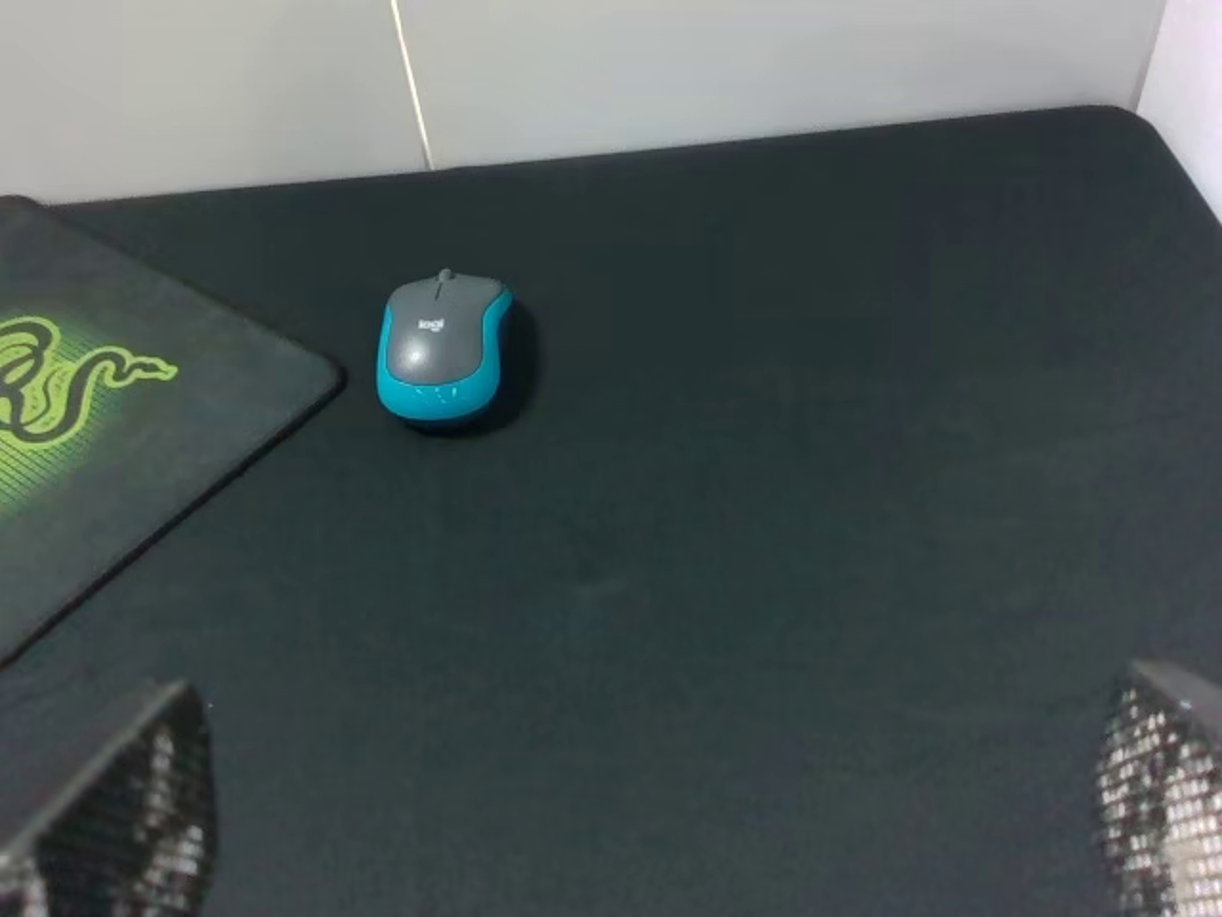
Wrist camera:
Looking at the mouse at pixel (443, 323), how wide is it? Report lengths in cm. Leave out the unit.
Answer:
5.5
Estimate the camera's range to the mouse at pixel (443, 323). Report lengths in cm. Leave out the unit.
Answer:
50.1
